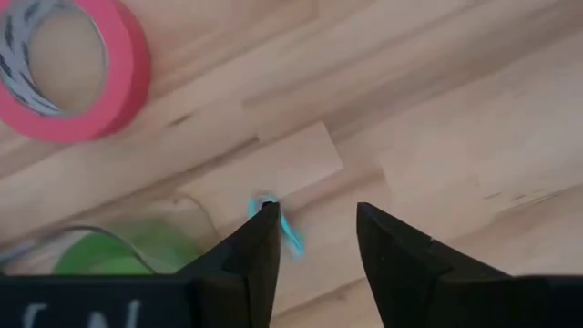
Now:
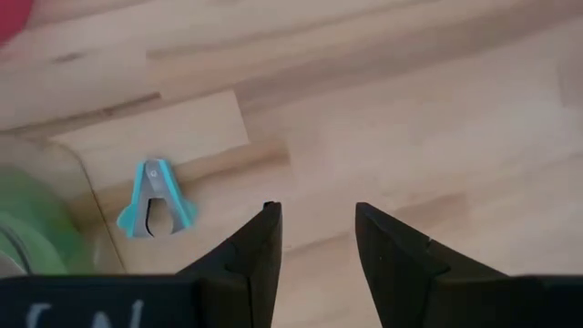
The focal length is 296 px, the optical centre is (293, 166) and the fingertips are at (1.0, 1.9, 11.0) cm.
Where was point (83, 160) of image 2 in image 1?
[203, 204]
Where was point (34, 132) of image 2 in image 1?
[162, 187]
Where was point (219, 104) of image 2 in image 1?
[310, 136]
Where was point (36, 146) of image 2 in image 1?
[166, 197]
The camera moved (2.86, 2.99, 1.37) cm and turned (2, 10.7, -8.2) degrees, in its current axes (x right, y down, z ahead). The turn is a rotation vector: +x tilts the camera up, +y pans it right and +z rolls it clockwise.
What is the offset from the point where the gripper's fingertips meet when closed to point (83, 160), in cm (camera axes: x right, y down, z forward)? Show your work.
Match in image 1: (203, 204)
Lens distortion: small
Without the rotation = (203, 204) rotated by (-2, -10.7, 8.2) degrees = (132, 200)
Parallax in x = 132 - 83 = 49 px
Pixels from centre = 132 - 293 = -161 px
Depth = (focal length × move right - pixels from centre × move ahead) / parallax = (296 × 2.86 - (-161) × 1.37) / 49 = (846.56 - (-220.57)) / 49 = 1067.13 / 49 = 21.8 cm
Right of the camera ≈ -15.7 cm
Down from the camera ≈ -0.5 cm
From the fingertips = (right, down, depth) - fingertips = (-15.7, -0.5, 21.8) - (1.0, 1.9, 11.0) = (-16.7, -2.4, 10.8) cm
Would closing now pinch that exact spot? no
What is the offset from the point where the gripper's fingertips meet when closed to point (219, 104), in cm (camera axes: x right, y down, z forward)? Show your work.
Match in image 1: (310, 136)
Lens distortion: small
Without the rotation = (310, 136) rotated by (-2, -10.7, 8.2) degrees = (258, 145)
Parallax in y = 145 - 104 = 41 px
Pixels from centre = 145 - 166 = -21 px
Depth = (focal length × move down - pixels from centre × move ahead) / parallax = (296 × 2.99 - (-21) × 1.37) / 41 = (885.04 - (-28.77)) / 41 = 913.81 / 41 = 22.3 cm
Right of the camera = (x - centre x) × depth / focal length = (219 - 293) × 22.3 / 296 = -5.6 cm
Down from the camera = (y - centre y) × depth / focal length = (104 - 166) × 22.3 / 296 = -4.7 cm
From the fingertips = (right, down, depth) - fingertips = (-5.6, -4.7, 22.3) - (1.0, 1.9, 11.0) = (-6.6, -6.6, 11.3) cm
Would closing now pinch that exact spot? no
